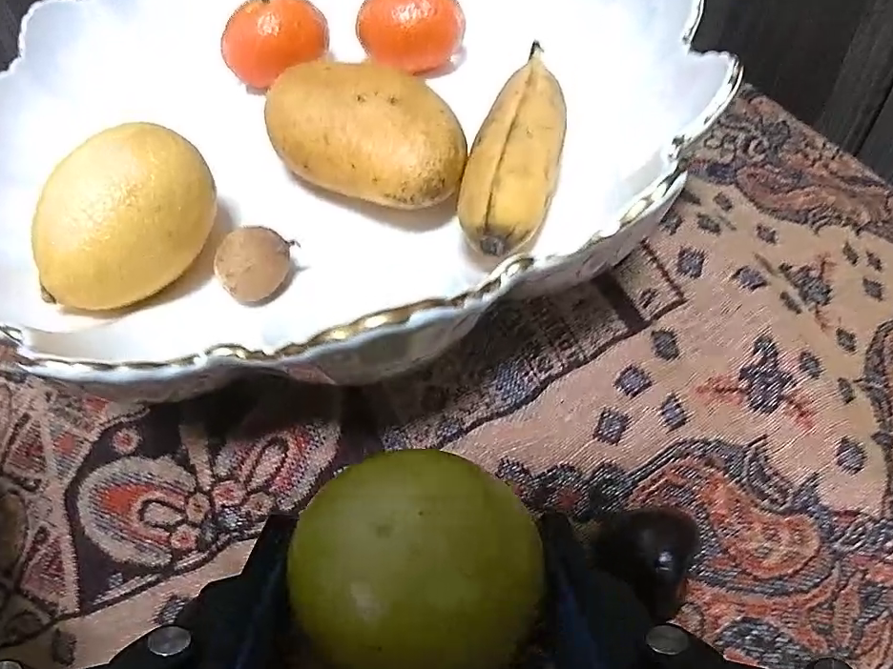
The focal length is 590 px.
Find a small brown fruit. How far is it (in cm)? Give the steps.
Pixel: (255, 263)
Endpoints: (253, 226), (253, 306)
Span in the image = 306 − 226 = 80 px
Physical span ≈ 2.4 cm
Depth = focal length × physical span / span in the image = 590 × 2.4 / 80 = 17.7 cm
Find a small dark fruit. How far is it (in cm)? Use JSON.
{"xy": [655, 551], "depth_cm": 11.8}
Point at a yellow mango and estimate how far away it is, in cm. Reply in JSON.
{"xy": [364, 131], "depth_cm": 16.5}
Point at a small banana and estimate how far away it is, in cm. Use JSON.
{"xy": [514, 151], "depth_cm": 15.5}
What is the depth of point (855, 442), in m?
0.140
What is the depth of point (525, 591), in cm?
8.9
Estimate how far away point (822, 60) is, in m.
0.237
